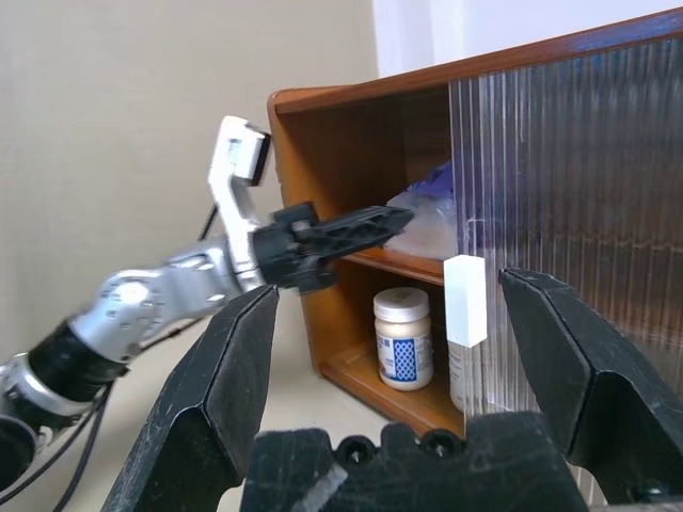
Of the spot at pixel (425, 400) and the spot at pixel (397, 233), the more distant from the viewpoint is the spot at pixel (425, 400).
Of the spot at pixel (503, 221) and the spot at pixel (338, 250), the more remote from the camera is the spot at pixel (338, 250).
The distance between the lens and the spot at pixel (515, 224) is 9in.
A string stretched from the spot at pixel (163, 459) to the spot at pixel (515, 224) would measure 9in.
